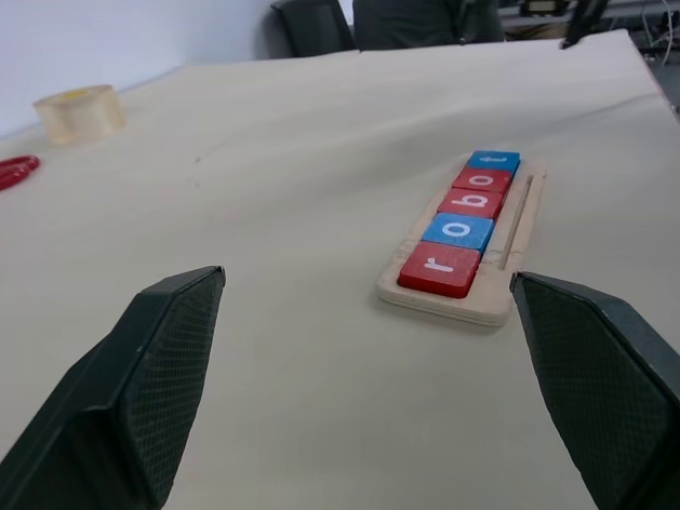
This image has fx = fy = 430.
Query: Tell me the distance from the viewpoint to the point at <592, 471>. (Unit: cm) Answer in a sentence.
Result: Along the camera's viewing axis, the point at <592, 471> is 6.8cm out.
Query: Tell me the distance from the viewpoint to the point at <161, 336>. (Unit: cm) Answer in a sentence.
Result: Along the camera's viewing axis, the point at <161, 336> is 6.3cm out.
Query: Tell me the distance from the viewpoint to the point at <562, 318>. (Unit: cm) Answer in a sentence.
Result: Along the camera's viewing axis, the point at <562, 318> is 7.7cm out.
Query: Tell me the distance from the viewpoint to the point at <41, 105>. (Unit: cm) Answer in a sentence.
Result: Along the camera's viewing axis, the point at <41, 105> is 46.8cm out.
